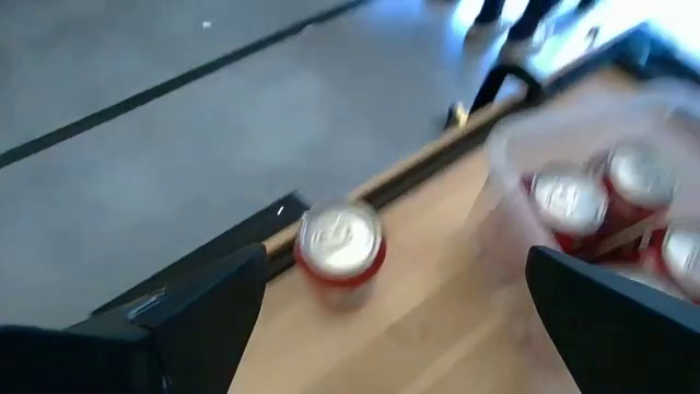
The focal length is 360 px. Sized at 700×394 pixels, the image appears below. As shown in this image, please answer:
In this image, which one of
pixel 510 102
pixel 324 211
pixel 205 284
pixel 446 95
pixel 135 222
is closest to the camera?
pixel 205 284

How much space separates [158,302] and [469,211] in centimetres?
36.2

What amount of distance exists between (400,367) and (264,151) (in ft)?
3.85

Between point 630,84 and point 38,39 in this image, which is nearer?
point 630,84

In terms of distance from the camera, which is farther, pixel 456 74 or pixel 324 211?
pixel 456 74

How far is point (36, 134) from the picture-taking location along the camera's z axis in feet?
4.57

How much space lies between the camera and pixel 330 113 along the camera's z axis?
146.2 cm

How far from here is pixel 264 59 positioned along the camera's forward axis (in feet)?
5.24

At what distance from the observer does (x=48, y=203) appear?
49.42 inches

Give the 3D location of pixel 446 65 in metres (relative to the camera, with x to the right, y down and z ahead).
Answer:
(0.426, -0.616, 1.603)

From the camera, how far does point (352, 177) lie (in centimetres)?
132.6

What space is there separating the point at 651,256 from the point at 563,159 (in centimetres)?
9.0

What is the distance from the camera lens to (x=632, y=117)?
0.29 m

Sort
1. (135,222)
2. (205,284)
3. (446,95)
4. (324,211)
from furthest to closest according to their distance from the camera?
(446,95) → (135,222) → (324,211) → (205,284)

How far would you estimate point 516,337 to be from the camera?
331 mm

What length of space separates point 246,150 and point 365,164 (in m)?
0.47

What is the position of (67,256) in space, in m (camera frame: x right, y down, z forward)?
(-0.954, 0.186, 1.168)

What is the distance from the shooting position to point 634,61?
48.7 centimetres

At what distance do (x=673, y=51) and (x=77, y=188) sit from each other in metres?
1.66

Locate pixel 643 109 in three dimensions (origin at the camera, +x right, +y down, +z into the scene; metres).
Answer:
(0.242, -0.076, 0.292)

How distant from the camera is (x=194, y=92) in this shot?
1.50m

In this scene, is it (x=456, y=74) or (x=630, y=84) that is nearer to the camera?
(x=630, y=84)

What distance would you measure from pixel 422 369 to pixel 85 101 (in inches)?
68.92
